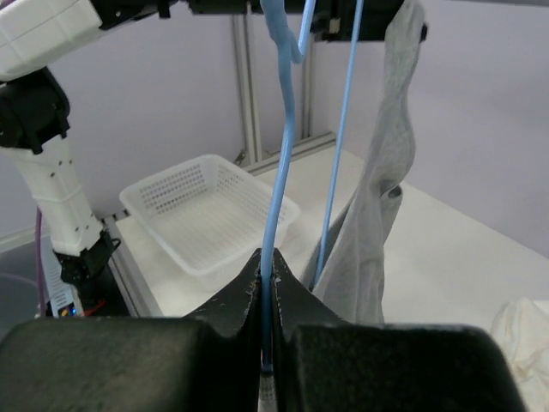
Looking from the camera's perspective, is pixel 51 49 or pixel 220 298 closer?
pixel 220 298

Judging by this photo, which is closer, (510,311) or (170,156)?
(510,311)

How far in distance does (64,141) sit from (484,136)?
772 mm

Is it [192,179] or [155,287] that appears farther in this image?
[192,179]

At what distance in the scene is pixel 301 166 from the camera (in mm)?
1011

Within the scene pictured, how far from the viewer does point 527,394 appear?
1.406 ft

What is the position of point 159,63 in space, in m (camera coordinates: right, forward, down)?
(-0.266, 0.776, -0.339)

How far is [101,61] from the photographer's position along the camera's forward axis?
70.7 cm

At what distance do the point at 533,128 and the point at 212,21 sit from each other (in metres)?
0.718

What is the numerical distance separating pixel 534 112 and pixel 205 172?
711mm

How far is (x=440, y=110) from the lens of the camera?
0.755 m

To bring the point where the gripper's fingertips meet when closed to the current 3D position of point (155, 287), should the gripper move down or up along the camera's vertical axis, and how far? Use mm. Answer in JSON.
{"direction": "down", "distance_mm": 136}

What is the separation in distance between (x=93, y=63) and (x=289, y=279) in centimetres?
77.9

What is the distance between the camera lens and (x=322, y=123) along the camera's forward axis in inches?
43.96

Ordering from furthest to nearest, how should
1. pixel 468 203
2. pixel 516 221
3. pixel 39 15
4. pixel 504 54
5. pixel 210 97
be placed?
pixel 210 97, pixel 468 203, pixel 516 221, pixel 504 54, pixel 39 15

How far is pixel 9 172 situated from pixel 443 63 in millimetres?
957

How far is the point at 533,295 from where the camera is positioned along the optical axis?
623 mm

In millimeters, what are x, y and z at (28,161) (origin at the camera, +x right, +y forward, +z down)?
(-322, 435, -62)

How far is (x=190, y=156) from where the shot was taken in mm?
952

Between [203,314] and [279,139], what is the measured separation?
108.4 centimetres

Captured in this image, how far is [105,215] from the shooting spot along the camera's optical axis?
89.1 cm

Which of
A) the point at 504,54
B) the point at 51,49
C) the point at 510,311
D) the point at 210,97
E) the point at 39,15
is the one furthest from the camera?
the point at 210,97

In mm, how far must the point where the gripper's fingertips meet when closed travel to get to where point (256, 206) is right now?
628

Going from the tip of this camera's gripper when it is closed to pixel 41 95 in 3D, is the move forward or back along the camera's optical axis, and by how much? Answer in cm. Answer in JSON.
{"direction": "forward", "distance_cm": 26.1}

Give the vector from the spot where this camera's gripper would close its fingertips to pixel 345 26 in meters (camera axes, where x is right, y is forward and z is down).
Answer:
(0.060, 0.116, -0.165)

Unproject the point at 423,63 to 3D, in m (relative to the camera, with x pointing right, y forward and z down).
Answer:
(0.332, 0.743, -0.323)

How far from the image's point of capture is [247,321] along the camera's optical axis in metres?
0.076
